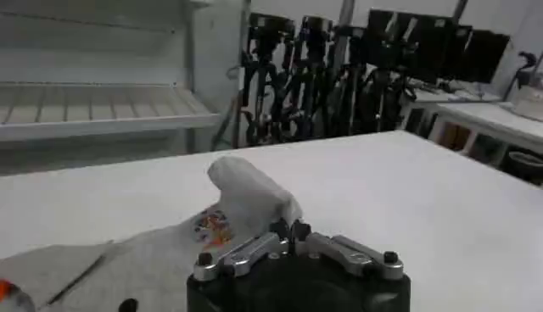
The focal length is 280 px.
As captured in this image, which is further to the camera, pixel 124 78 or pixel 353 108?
pixel 353 108

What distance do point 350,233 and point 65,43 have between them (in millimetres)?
1086

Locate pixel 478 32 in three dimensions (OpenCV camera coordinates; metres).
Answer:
(1.295, -0.796, 1.741)

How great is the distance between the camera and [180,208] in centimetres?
38.3

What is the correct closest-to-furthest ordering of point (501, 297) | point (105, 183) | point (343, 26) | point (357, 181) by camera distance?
1. point (501, 297)
2. point (105, 183)
3. point (357, 181)
4. point (343, 26)

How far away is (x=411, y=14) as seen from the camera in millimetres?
1627

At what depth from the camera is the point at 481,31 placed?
174.8cm

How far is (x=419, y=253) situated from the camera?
361 mm

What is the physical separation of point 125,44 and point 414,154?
1.036 meters

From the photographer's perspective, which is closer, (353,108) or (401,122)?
(353,108)

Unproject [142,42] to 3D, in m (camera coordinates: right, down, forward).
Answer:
(-0.489, -0.438, 1.044)

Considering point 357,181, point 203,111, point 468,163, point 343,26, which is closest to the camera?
point 357,181

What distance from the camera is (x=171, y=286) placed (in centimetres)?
27.2

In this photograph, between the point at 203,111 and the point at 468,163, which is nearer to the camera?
the point at 468,163

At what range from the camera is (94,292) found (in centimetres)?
25.5

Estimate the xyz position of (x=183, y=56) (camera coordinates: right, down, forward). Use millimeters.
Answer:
(-360, -419, 1133)

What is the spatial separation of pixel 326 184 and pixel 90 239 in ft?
1.163

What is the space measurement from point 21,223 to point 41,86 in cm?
84.3

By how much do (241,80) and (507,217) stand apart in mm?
684

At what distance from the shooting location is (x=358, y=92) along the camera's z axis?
144.4 cm

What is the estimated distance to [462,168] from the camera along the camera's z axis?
655 mm

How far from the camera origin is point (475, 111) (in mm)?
1394

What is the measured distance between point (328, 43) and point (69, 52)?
3.773ft
